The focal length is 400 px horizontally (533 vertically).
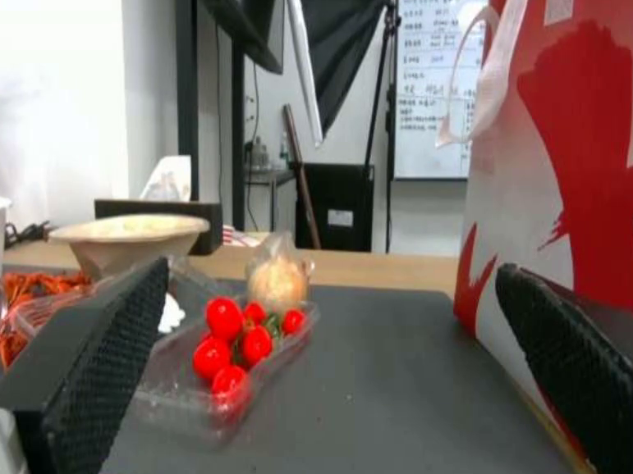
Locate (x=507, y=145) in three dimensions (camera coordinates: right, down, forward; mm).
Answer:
(167, -60, 359)

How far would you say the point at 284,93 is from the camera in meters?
2.669

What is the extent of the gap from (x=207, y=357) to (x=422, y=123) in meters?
2.345

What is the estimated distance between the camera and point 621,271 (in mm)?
245

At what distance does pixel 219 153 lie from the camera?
52.26 inches

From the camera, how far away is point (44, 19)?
83.4 centimetres

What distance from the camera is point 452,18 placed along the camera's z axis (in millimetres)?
2387

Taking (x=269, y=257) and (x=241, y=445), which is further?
(x=269, y=257)

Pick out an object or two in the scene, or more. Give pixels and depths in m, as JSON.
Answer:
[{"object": "bag", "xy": [583, 164], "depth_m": 0.275}]

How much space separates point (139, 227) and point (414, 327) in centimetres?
43.7

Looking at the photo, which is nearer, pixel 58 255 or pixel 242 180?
pixel 58 255

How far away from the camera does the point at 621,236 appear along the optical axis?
24.6 cm

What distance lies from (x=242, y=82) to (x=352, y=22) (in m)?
0.418

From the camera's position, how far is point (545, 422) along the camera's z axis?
319mm

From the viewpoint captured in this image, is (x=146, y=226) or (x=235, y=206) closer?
(x=146, y=226)

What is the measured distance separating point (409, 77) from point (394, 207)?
65.0 cm

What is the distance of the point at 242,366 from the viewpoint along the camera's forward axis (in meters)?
0.365

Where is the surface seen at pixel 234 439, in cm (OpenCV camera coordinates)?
(-6.0, 11.0, 28.3)
